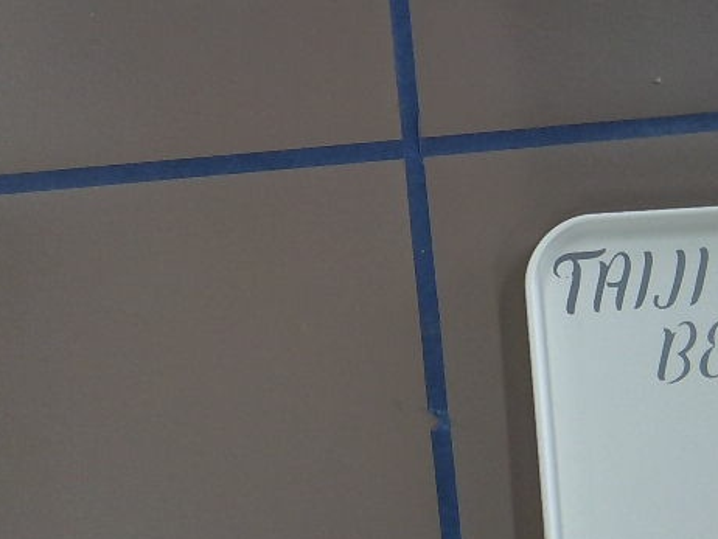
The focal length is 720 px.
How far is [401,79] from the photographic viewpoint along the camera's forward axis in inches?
14.38

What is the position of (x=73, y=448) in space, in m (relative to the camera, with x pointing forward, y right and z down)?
(0.352, -0.140, 0.088)

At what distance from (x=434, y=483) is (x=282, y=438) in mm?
78

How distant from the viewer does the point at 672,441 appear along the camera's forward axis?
361mm

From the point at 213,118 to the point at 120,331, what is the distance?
0.380 feet

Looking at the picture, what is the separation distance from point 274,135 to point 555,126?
5.59 inches

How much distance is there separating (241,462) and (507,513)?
0.438 feet

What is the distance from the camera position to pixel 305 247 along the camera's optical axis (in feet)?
1.183

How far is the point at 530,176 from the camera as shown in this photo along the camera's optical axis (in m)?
0.366

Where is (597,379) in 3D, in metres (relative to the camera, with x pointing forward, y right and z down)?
(0.361, 0.118, 0.054)

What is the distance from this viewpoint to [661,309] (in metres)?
0.364

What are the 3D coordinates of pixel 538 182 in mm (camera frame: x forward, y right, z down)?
(366, 90, -44)

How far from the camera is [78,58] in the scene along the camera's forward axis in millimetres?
359

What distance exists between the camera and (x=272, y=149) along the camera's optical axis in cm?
36.2

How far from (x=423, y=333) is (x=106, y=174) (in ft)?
0.581

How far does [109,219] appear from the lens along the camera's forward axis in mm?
357

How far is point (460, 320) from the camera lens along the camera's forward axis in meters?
0.362

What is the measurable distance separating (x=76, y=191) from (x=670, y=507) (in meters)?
0.332
